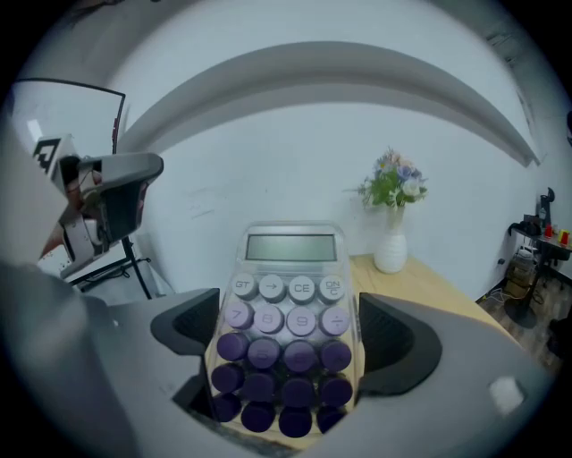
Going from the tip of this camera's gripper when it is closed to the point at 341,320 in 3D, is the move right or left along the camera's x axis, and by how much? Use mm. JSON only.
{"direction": "right", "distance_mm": 36}

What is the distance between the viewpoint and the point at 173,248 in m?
0.602

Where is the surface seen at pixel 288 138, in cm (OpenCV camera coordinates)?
(0.3, -31.8, 43.2)

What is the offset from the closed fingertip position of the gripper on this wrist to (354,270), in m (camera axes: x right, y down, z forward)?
(0.225, 0.090, 0.295)

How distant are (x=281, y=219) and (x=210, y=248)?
1.175ft

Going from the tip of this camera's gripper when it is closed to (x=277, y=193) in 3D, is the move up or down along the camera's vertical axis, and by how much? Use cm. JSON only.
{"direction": "up", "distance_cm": 17.4}

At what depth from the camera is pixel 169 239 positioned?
23.41 inches

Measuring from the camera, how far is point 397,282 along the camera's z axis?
0.990 ft

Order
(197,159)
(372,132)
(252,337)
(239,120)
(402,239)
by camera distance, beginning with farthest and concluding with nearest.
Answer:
(197,159)
(239,120)
(372,132)
(402,239)
(252,337)

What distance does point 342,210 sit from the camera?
1.541ft

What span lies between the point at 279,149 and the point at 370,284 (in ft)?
1.712

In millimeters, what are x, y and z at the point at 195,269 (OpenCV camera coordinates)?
(-481, 224, 607)

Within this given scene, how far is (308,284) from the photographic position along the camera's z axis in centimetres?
7.9

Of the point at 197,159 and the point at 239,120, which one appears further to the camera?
the point at 197,159

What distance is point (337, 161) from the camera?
0.433 meters

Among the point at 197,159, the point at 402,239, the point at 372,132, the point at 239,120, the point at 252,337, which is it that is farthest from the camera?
the point at 197,159

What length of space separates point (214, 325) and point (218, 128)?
0.646 metres

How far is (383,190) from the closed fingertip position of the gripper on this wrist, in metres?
0.330

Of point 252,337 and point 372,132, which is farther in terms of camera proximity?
point 372,132

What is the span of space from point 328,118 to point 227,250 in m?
0.660

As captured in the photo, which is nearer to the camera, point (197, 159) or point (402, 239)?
point (402, 239)

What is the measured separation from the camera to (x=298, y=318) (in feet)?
0.217

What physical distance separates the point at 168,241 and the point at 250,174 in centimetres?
60.2

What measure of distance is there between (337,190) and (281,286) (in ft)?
1.476

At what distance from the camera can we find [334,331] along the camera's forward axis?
0.189 feet

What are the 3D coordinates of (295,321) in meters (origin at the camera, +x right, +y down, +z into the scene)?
(0.004, 0.052, 0.065)

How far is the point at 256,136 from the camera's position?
44.1 centimetres
